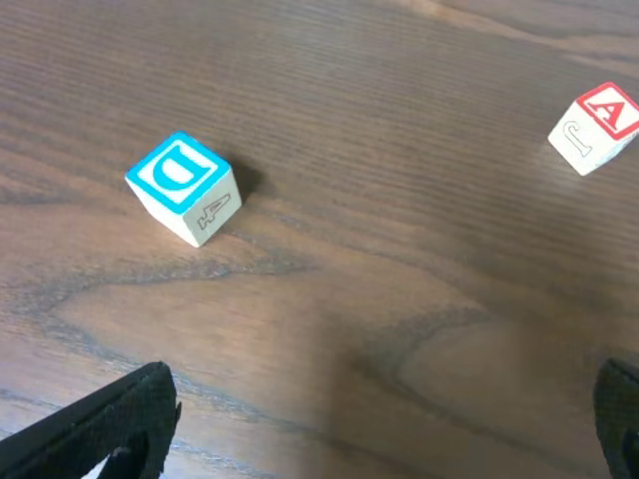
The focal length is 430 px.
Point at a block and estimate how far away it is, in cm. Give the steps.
Pixel: (183, 184)
Opposite edges: (152, 151), (224, 223)
Apparent size = √((224 − 152)² + (223 − 151)²) = 102 px
True size ≈ 3.9 cm
Depth = focal length × true size / apparent size = 430 × 3.9 / 102 = 16.4 cm
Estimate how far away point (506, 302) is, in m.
0.19
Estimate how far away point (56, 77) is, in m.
0.21
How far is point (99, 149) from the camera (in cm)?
20.1
